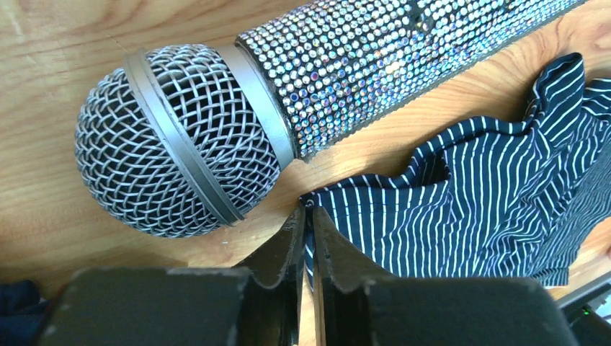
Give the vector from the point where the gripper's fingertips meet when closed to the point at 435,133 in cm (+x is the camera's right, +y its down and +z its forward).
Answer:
(6.8, -4.0, 1.6)

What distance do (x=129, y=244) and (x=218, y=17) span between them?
0.301 ft

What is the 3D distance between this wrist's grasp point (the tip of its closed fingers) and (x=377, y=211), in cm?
4.0

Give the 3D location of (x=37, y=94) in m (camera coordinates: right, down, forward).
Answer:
(-0.078, -0.023, 0.088)

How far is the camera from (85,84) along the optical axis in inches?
3.61

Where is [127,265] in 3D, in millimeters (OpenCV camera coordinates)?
(-76, 37, 128)

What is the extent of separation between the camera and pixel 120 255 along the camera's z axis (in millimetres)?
124

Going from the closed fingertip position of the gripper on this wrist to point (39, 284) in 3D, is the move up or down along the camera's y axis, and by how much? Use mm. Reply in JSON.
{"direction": "down", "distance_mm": 23}

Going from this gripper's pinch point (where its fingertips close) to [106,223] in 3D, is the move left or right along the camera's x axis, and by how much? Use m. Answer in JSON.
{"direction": "left", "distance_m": 0.075}

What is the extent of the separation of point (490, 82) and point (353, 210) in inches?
3.91

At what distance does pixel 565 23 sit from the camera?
6.47 inches

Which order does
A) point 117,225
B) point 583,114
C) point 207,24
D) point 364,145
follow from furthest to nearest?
point 583,114 > point 364,145 > point 117,225 > point 207,24

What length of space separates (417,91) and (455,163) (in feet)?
0.316

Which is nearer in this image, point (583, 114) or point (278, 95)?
point (278, 95)

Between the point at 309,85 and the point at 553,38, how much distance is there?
169mm

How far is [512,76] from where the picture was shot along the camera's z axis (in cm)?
16.8

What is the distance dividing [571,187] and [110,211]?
31.9cm

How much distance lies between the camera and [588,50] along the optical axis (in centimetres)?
18.5

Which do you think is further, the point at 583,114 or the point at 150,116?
the point at 583,114

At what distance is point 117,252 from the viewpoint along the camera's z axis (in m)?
0.123

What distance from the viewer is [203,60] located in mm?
70

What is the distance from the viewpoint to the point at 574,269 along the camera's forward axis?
1.316ft

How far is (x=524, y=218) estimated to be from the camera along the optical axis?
0.242m

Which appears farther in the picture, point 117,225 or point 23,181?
point 117,225

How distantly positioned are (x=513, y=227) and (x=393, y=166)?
0.491 feet

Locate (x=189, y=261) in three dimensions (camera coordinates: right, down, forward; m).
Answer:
(-0.055, 0.038, 0.140)

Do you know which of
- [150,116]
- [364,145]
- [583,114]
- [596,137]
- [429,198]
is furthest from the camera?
[596,137]
